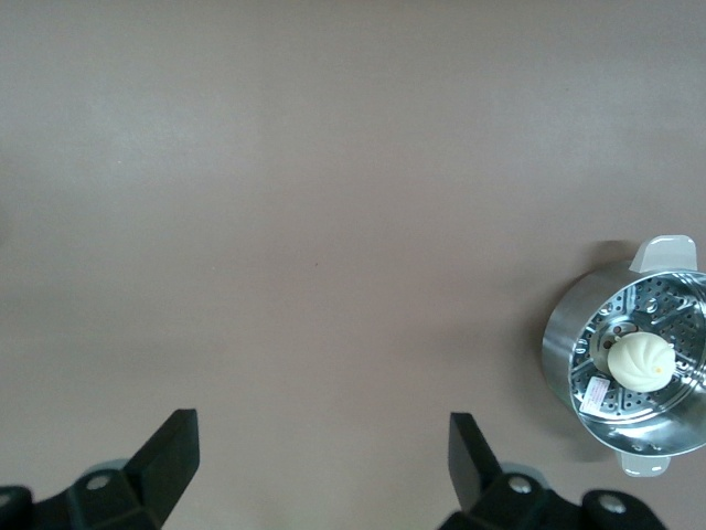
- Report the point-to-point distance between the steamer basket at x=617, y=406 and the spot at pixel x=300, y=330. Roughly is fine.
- 463 mm
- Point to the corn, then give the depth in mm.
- not found
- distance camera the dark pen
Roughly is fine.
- not in frame
